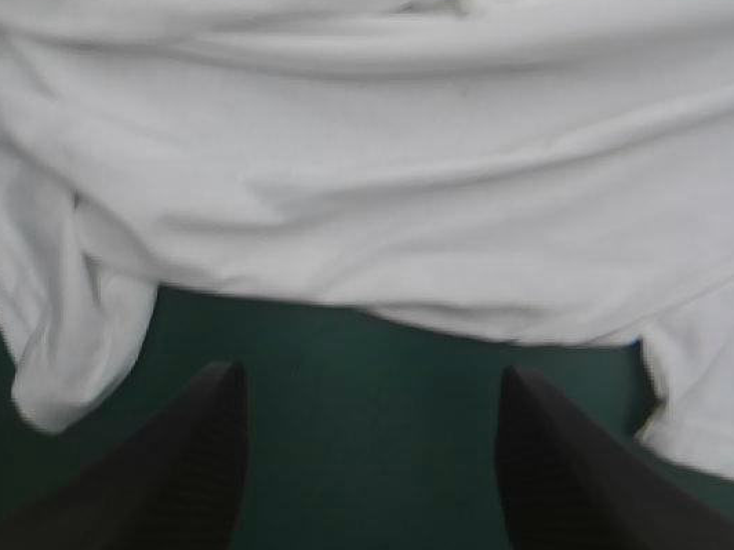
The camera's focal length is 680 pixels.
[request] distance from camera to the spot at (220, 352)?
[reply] 348 millimeters
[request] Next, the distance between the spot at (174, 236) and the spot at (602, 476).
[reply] 275 millimeters
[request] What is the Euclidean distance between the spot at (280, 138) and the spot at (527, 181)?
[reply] 124 millimeters
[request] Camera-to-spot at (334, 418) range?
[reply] 340 millimeters
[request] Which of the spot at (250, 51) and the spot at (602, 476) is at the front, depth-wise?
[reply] the spot at (602, 476)
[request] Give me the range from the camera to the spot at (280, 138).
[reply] 339 millimeters
